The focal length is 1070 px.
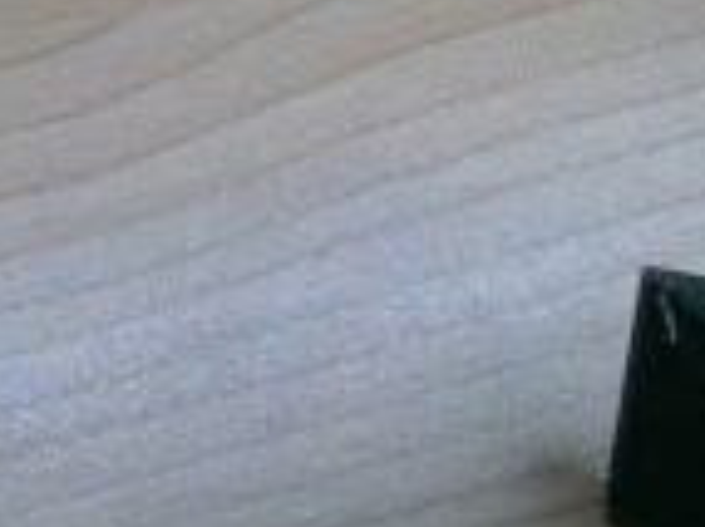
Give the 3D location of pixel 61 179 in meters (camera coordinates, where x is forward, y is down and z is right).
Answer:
(0.119, -0.010, -0.033)

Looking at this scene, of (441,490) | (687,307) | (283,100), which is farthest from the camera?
(283,100)

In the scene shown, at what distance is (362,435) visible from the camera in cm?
11.0

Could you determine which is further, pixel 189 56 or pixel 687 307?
pixel 189 56

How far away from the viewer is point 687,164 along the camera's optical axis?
0.443 feet

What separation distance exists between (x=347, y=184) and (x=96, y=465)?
0.044 metres

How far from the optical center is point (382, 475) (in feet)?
0.357

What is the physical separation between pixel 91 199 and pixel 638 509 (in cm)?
6.4

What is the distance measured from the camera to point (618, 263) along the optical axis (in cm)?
12.6

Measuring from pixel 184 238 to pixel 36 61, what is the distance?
0.031 meters

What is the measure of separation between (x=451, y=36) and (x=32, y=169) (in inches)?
2.17

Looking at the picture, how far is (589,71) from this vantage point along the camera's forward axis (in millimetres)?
140

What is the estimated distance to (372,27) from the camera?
0.138 metres

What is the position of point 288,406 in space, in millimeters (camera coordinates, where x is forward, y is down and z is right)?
(110, 15, -7)

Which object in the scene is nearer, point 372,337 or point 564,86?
point 372,337

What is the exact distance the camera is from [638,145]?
0.135 metres

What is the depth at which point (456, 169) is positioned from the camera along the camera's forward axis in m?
0.129

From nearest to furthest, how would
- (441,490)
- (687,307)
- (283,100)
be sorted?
(687,307), (441,490), (283,100)

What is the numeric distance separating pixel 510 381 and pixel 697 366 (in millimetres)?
31

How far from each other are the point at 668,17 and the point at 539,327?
50mm

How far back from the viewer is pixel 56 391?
10.6cm

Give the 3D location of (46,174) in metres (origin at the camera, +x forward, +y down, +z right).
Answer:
(0.119, -0.010, -0.035)
